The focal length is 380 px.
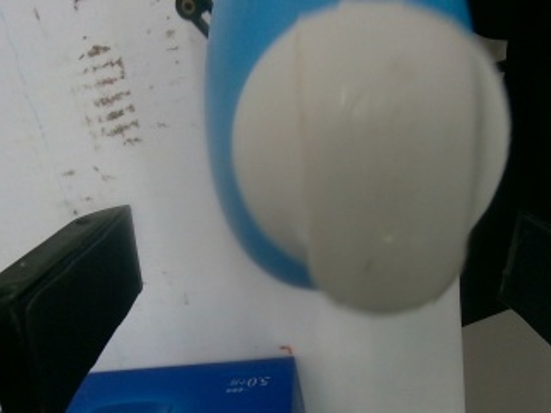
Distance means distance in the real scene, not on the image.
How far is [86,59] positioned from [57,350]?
260mm

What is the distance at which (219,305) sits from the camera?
313 mm

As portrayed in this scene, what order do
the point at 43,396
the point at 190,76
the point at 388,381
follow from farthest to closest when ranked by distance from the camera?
the point at 388,381
the point at 190,76
the point at 43,396

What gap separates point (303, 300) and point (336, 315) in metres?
0.030

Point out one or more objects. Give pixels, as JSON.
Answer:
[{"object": "cap", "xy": [369, 155]}]

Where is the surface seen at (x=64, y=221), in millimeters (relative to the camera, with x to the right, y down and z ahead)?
(-170, 12, 304)

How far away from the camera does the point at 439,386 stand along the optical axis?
317 millimetres

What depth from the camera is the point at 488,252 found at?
402 mm

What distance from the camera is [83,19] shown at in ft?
0.857

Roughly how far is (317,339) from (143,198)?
0.183 meters

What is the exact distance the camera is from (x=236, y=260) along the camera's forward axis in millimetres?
300

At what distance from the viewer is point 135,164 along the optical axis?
0.938 feet

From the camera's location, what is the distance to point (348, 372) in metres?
0.320

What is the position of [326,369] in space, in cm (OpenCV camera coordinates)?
(4.4, 14.1, 32.1)

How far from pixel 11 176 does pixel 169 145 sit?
0.133m

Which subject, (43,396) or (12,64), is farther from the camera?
(12,64)

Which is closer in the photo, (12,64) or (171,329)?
(12,64)

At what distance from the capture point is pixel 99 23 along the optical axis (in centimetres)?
26.1
